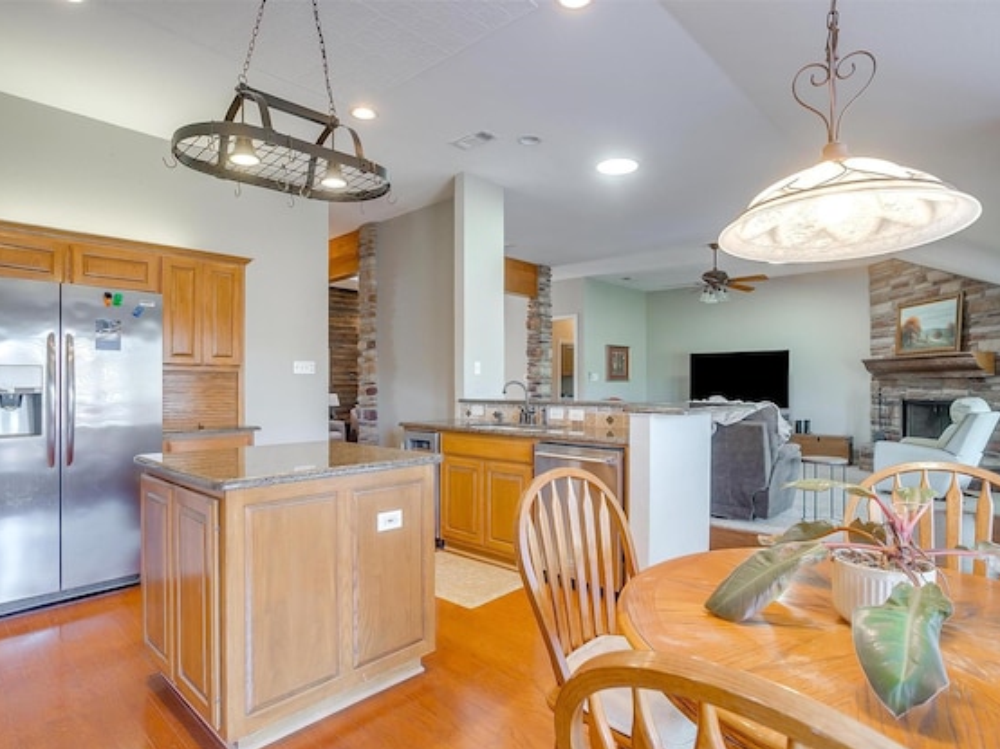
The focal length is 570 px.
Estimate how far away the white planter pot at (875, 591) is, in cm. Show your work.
Edges: (832, 567), (936, 582)
Physical size ≈ 19.7 cm
Apparent size = √((936 − 832)² + (582 − 567)²) = 105 px
Depth = focal length × physical size / apparent size = 570 × 19.7 / 105 = 106.9 cm
